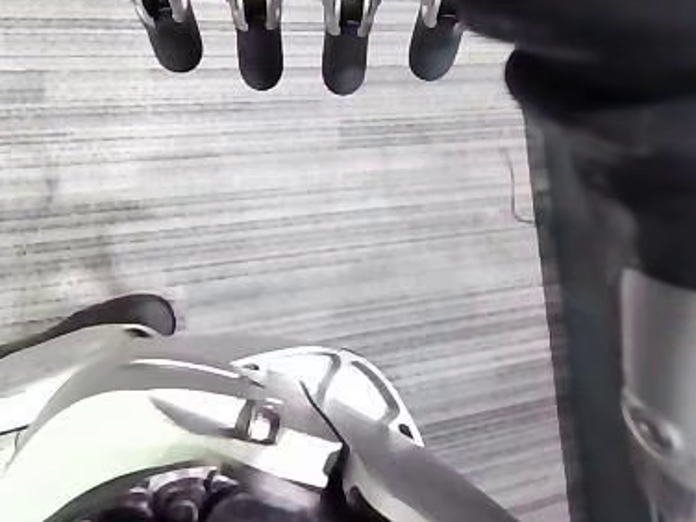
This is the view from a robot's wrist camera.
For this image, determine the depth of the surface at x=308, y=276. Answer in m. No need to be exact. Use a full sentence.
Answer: The range from the camera to the surface at x=308, y=276 is 0.65 m.
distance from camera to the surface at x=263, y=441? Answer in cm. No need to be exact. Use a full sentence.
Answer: From where the picture was taken, the surface at x=263, y=441 is about 13 cm away.
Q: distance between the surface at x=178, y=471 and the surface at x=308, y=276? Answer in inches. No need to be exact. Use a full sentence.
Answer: The segment joining the surface at x=178, y=471 and the surface at x=308, y=276 has a length of 21 in.
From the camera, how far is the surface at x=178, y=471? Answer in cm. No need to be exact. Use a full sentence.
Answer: The estimated depth of the surface at x=178, y=471 from the camera is 13 cm.
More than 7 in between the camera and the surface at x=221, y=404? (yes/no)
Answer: No.
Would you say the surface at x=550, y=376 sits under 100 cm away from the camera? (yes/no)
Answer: Yes.
